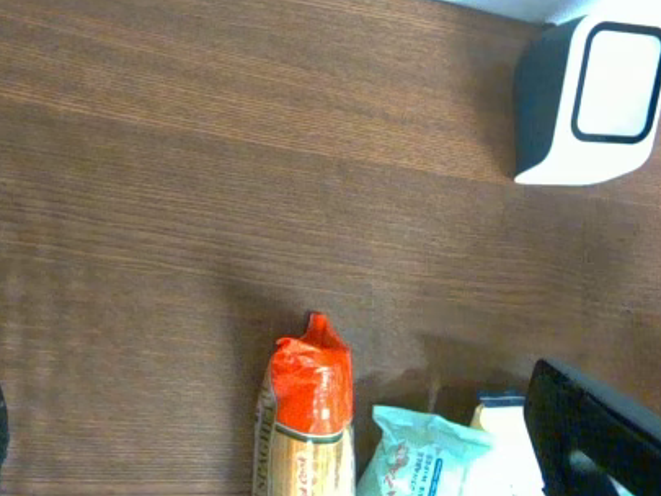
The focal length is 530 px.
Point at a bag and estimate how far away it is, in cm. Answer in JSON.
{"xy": [306, 407], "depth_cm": 33.2}
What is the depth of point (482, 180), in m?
0.445
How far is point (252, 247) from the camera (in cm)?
39.6
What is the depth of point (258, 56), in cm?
41.4
